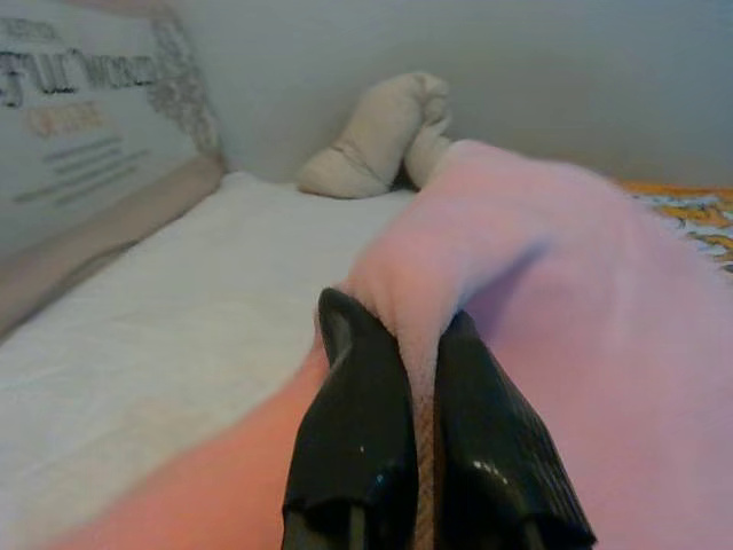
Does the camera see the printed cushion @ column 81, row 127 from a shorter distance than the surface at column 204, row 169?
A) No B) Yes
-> B) Yes
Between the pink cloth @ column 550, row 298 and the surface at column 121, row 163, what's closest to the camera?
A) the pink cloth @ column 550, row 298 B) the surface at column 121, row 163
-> A) the pink cloth @ column 550, row 298
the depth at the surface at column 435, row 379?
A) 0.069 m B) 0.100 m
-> A) 0.069 m
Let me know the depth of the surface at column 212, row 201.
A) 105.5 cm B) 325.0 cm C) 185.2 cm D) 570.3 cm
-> A) 105.5 cm
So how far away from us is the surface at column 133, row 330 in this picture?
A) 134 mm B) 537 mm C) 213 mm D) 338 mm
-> B) 537 mm
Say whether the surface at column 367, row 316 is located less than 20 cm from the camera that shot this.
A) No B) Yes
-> B) Yes
